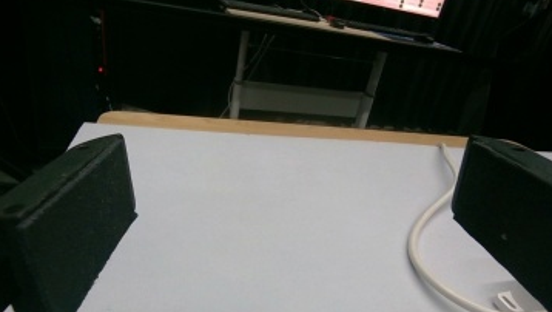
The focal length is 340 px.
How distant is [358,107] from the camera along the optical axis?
201.9cm

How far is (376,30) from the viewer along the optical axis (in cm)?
151.5

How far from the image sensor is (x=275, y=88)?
186.5 centimetres

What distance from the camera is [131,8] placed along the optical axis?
89.9cm

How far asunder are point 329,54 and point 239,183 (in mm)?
1900

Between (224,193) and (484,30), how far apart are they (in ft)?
7.199

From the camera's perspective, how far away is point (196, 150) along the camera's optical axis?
399 millimetres

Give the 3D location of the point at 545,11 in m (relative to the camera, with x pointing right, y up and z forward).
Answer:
(0.949, 0.509, 1.206)

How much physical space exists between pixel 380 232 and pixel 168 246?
18.9cm

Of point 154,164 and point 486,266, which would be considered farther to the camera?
point 154,164

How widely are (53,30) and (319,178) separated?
1326 mm

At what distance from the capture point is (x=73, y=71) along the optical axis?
1365 millimetres

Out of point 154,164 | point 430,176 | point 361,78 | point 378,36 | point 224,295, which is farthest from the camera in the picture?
point 361,78

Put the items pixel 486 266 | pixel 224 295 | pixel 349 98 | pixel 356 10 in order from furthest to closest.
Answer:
pixel 349 98 → pixel 356 10 → pixel 486 266 → pixel 224 295

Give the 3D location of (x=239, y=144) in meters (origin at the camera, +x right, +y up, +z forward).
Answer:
(-0.047, 0.015, 0.435)

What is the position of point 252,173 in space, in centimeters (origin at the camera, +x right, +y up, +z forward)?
(-2.7, -2.0, 37.1)

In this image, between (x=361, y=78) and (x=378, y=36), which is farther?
(x=361, y=78)

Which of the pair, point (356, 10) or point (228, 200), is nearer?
point (228, 200)

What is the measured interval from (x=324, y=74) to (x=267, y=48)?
1.317 feet

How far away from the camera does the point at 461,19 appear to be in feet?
6.378

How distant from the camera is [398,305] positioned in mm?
237

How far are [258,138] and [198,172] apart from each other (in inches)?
5.22

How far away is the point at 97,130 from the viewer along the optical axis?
40.3 cm
